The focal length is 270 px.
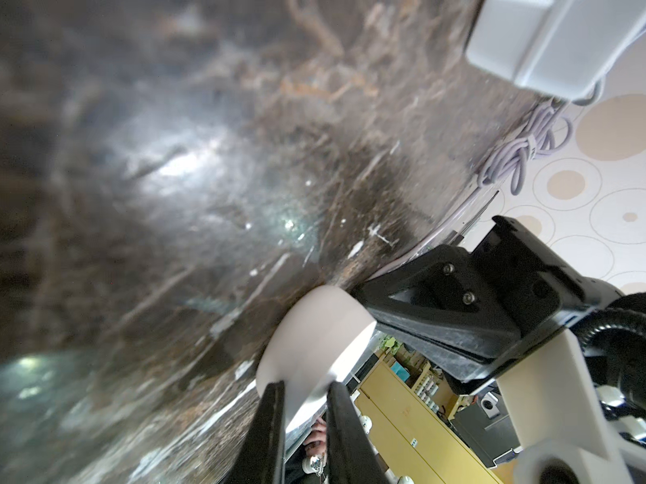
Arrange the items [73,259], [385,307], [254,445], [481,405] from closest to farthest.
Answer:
[73,259] < [254,445] < [385,307] < [481,405]

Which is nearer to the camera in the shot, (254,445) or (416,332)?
(254,445)

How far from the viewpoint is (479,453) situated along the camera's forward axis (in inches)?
28.78

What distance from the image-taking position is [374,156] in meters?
0.079

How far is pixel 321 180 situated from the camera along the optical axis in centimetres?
6.5

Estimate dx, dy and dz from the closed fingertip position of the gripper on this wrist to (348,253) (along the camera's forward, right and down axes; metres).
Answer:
(0.018, 0.017, -0.046)

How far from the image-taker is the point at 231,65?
0.110 feet

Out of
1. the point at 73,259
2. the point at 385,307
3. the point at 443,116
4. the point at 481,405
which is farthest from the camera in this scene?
the point at 481,405

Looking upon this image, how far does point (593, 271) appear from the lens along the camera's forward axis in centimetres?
63.0

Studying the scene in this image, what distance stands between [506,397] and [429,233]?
4.92 inches

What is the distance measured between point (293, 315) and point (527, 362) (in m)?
0.143

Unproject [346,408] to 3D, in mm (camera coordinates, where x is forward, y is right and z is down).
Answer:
(79, 7, 45)

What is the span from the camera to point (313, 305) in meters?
0.094

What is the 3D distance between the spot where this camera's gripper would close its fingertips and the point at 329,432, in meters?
0.017

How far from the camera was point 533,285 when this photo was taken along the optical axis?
0.479ft

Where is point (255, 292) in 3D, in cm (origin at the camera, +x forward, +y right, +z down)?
(7.3, -1.9, 1.3)

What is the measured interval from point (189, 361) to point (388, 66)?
0.267ft

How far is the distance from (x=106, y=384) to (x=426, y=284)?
17.3 centimetres

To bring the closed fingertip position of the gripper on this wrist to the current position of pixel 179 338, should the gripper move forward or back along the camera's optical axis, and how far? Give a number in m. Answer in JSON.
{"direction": "back", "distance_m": 0.036}

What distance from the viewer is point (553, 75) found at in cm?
7.1

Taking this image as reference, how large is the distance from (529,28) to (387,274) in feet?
0.388

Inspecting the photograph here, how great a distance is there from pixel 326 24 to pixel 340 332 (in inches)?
3.00

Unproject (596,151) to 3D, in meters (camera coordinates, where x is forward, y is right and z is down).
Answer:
(0.553, 0.515, -0.162)

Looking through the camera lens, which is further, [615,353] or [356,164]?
[615,353]

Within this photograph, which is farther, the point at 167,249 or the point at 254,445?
the point at 254,445

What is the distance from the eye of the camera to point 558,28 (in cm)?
6.5

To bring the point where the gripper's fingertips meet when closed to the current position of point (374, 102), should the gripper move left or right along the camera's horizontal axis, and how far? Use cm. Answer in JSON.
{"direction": "right", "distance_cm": 1.9}
